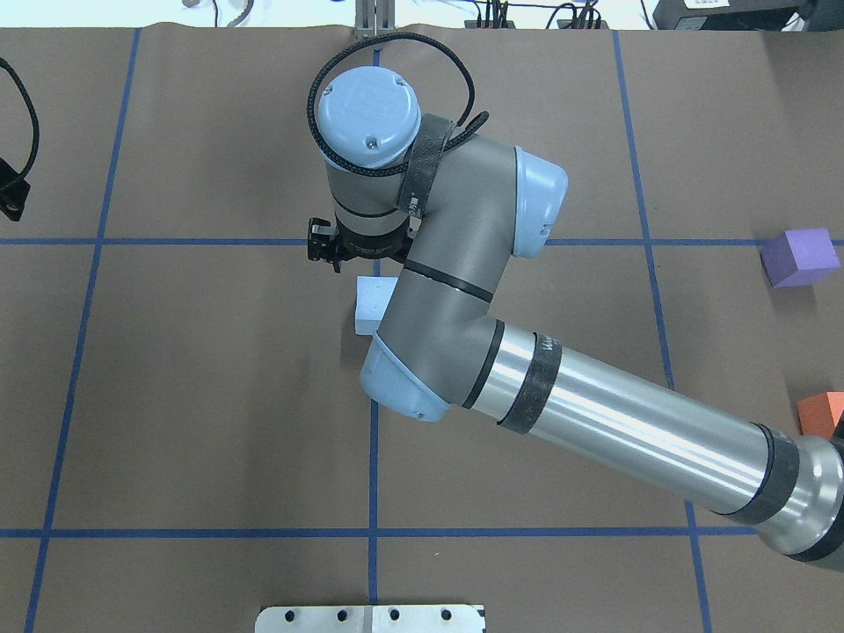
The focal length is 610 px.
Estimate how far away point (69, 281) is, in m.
0.868
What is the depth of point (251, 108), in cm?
98.1
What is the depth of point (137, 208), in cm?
91.2
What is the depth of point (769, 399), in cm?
82.2
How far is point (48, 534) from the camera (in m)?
0.750
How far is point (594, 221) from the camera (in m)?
0.917
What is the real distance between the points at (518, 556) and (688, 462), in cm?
36.2
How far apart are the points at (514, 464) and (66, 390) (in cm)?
59.8
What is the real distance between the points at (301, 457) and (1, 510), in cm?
37.3
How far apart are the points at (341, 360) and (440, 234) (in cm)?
41.1
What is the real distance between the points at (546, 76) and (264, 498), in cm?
78.7
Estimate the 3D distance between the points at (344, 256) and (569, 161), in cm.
45.8
